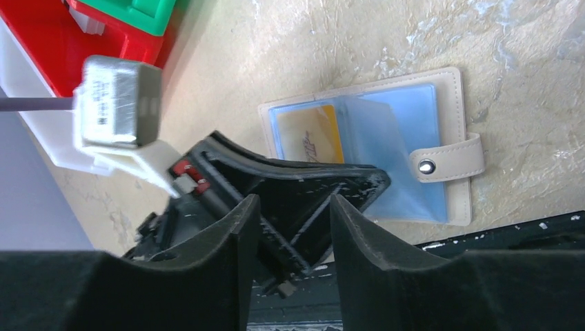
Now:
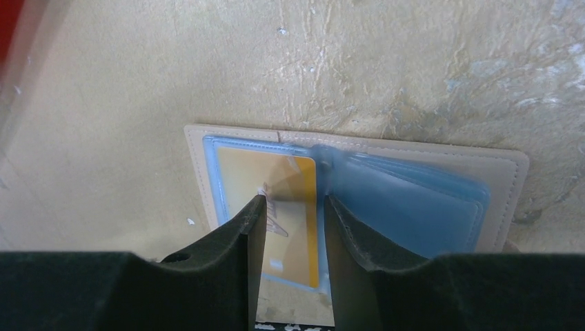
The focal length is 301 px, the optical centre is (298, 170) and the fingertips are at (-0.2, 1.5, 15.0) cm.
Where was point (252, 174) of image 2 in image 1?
[301, 128]
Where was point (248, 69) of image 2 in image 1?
[295, 60]
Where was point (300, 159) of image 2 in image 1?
[325, 107]
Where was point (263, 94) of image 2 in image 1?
[305, 73]
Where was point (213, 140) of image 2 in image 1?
[274, 110]
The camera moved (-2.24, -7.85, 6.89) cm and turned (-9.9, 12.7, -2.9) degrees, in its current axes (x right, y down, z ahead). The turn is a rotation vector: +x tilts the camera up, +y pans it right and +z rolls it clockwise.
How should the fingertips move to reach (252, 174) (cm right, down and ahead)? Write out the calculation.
Same point in image 1: (301, 128)
Lens distortion: small
With the camera's turn undone = (301, 128) rotated by (9.9, -12.7, 2.9) degrees = (236, 70)
Parallax in y = 70 - 174 = -104 px
Pixels from centre = 70 - 170 = -100 px
Depth = (focal length * move down - pixels from centre * move ahead) / parallax = (301 * (-7.85) - (-100) * 6.89) / (-104) = (-2362.85 - (-689)) / (-104) = -1673.85 / (-104) = 16.1 cm
Right of the camera = (x - centre x) * depth / focal length = (252 - 298) * 16.1 / 301 = -2.5 cm
Down from the camera = (y - centre y) * depth / focal length = (174 - 170) * 16.1 / 301 = 0.2 cm
Offset = (right, down, depth) - fingertips = (-2.5, 0.2, 16.1) - (-0.2, 1.5, 15.0) = (-2.3, -1.3, 1.1) cm
Would the fingertips close on that exact spot? no
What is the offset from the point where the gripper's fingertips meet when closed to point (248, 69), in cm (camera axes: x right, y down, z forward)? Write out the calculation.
Same point in image 1: (295, 60)
Lens distortion: small
With the camera's turn undone = (295, 60) rotated by (9.9, -12.7, 2.9) degrees = (231, -10)
Parallax in y = -10 - 69 = -79 px
Pixels from centre = -10 - 170 = -180 px
Depth = (focal length * move down - pixels from centre * move ahead) / parallax = (301 * (-7.85) - (-180) * 6.89) / (-79) = (-2362.85 - (-1240.2)) / (-79) = -1122.65 / (-79) = 14.2 cm
Right of the camera = (x - centre x) * depth / focal length = (248 - 298) * 14.2 / 301 = -2.4 cm
Down from the camera = (y - centre y) * depth / focal length = (69 - 170) * 14.2 / 301 = -4.8 cm
Offset = (right, down, depth) - fingertips = (-2.4, -4.8, 14.2) - (-0.2, 1.5, 15.0) = (-2.2, -6.3, -0.8) cm
Would the fingertips close on that exact spot? no
